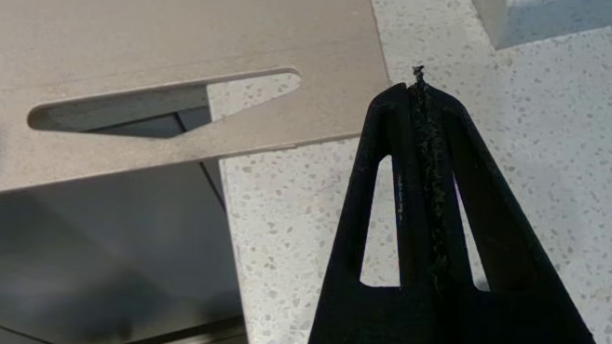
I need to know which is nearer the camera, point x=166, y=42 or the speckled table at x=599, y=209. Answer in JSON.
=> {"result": "speckled table at x=599, y=209"}
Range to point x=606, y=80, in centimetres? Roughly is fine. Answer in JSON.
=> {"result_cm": 34}
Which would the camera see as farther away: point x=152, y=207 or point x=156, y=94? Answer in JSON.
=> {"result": "point x=152, y=207"}
